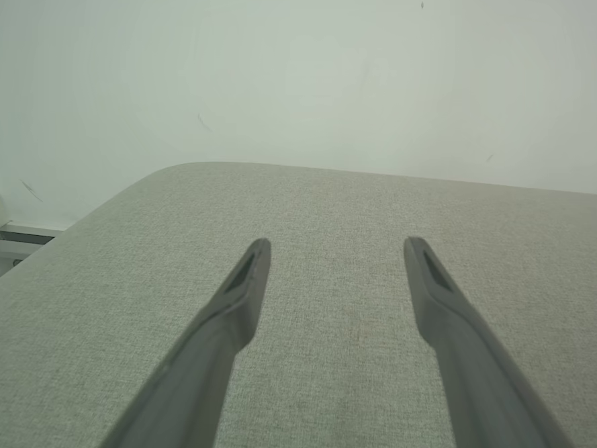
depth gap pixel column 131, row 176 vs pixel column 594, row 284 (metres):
0.51
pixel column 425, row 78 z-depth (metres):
0.57
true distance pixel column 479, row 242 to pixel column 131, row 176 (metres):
0.73
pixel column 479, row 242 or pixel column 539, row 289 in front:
pixel column 539, row 289
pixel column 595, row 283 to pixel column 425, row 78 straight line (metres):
0.45
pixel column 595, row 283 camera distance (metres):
0.25
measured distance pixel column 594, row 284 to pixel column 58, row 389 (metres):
0.42
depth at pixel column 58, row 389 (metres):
0.21
